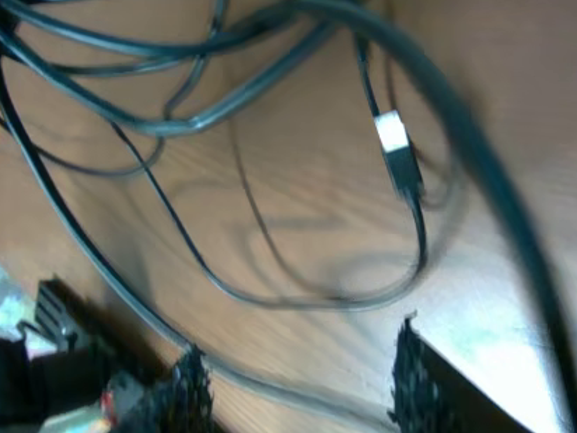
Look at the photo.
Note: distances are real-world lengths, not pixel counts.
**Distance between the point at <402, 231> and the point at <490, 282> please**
58mm

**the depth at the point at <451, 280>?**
258mm

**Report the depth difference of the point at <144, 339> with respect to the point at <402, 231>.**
189mm

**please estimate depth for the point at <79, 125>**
576mm

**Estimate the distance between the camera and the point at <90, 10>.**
562mm

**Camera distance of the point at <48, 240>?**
637mm

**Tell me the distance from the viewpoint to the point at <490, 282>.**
244mm

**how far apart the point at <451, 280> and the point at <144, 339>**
332mm

